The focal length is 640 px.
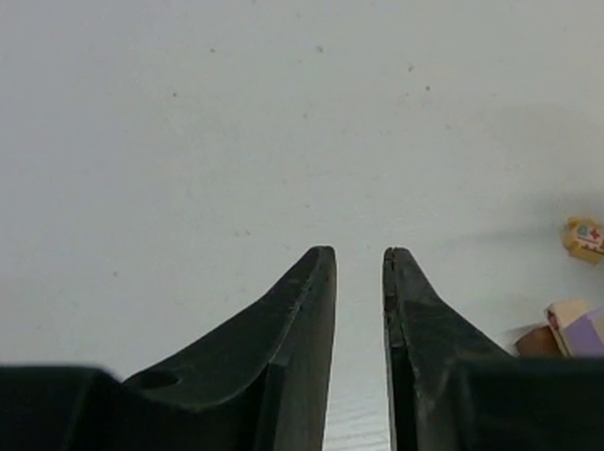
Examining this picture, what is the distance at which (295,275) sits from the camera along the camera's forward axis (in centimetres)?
12.2

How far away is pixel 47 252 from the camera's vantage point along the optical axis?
0.436 metres

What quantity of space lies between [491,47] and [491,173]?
16.4 cm

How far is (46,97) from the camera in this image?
0.497 metres

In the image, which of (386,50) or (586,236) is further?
(386,50)

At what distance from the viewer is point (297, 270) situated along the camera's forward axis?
0.127m

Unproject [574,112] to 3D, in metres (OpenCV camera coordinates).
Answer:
(0.266, -0.111, 0.587)

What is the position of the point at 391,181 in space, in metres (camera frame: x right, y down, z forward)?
(0.073, -0.035, 0.509)

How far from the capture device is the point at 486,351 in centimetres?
8.3

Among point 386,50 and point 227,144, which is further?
point 386,50

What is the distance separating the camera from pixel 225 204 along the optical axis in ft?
1.559

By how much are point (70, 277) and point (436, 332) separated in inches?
14.93

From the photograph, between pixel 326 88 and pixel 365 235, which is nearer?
pixel 365 235

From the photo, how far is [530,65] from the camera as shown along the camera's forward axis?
2.009ft

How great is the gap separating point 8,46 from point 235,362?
0.511 m

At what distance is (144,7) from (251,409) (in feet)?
1.828

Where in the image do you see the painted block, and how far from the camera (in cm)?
(588, 238), 49.7 cm

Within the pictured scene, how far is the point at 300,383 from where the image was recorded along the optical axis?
0.296ft
